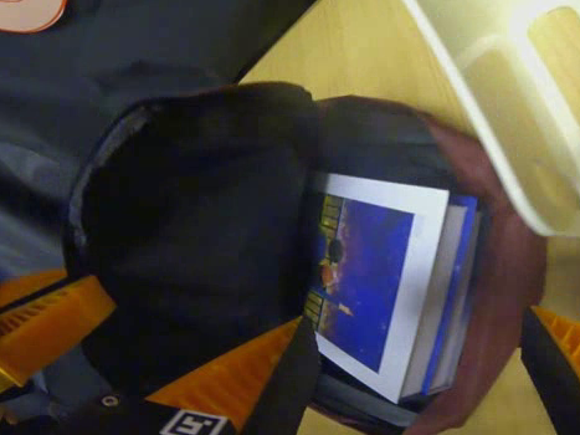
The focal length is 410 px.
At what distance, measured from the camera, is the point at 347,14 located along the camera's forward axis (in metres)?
0.473

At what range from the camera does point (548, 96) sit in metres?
0.231

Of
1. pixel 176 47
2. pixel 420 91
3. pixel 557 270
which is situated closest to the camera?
pixel 557 270

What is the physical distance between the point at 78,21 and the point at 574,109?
64.2 cm

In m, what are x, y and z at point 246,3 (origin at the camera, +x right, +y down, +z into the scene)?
(-0.083, -0.345, 0.514)

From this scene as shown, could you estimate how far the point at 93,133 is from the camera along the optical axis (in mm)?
691

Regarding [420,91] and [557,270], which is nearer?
[557,270]

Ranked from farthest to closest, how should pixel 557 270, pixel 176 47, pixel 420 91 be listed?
pixel 176 47, pixel 420 91, pixel 557 270

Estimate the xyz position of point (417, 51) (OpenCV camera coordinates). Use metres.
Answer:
(0.122, -0.187, 0.354)

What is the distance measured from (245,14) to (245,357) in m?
0.569

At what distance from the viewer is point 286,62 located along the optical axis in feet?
1.943

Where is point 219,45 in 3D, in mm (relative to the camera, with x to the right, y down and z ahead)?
(-132, -310, 606)

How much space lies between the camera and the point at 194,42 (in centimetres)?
58.8

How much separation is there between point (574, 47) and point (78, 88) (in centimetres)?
70.1

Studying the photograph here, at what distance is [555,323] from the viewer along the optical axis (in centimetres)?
11.2

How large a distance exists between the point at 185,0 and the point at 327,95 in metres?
0.269

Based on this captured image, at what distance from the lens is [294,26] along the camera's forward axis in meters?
0.587

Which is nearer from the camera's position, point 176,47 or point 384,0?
point 384,0

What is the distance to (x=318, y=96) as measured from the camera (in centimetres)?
49.1

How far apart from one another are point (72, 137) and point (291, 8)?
48.6 centimetres

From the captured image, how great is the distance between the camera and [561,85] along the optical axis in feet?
0.734

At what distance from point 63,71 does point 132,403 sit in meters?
0.653

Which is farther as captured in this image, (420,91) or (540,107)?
(420,91)
